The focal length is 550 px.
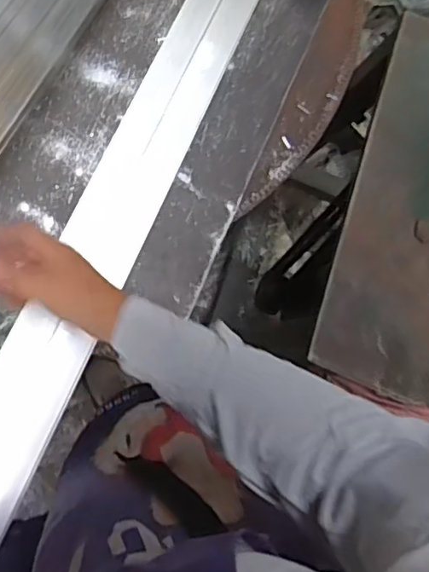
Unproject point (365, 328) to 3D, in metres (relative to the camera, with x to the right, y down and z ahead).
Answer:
(0.157, 0.035, 0.692)

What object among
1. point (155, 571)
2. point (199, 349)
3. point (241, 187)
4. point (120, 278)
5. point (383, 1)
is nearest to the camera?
point (155, 571)

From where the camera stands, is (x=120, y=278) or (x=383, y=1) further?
(x=383, y=1)

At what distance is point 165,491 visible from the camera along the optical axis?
1.882 feet

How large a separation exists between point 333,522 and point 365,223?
15.03 inches

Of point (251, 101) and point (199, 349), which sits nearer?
point (199, 349)

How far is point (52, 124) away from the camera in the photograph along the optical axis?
768mm

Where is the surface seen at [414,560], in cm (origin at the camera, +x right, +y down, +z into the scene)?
(8.5, 11.8, 31.9)

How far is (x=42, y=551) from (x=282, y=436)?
0.224 meters

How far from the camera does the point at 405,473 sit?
1.230ft

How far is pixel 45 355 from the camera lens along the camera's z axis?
69.2 cm

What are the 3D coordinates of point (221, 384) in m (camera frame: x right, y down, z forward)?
(0.000, 0.065, 0.443)

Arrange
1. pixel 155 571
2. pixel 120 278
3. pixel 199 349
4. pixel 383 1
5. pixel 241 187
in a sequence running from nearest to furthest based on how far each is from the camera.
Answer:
pixel 155 571 → pixel 199 349 → pixel 120 278 → pixel 241 187 → pixel 383 1

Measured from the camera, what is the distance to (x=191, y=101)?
0.773 meters

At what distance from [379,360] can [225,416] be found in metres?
0.301

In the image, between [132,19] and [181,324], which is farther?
[132,19]

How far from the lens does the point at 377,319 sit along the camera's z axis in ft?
2.277

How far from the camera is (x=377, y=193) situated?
71.1 centimetres

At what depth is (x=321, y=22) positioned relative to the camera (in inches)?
34.90

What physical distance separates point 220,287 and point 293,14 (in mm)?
613

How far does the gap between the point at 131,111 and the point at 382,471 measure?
21.61 inches

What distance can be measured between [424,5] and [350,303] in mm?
947

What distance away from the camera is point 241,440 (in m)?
0.442
